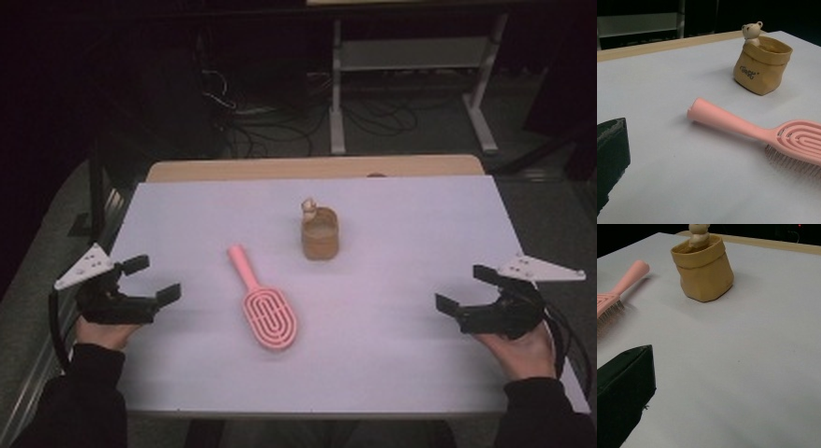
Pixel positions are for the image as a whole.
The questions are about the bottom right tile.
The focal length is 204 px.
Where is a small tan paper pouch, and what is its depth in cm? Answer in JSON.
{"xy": [703, 268], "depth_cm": 27.6}
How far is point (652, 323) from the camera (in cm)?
29.4
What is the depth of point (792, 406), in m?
0.176
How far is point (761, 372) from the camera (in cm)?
20.7
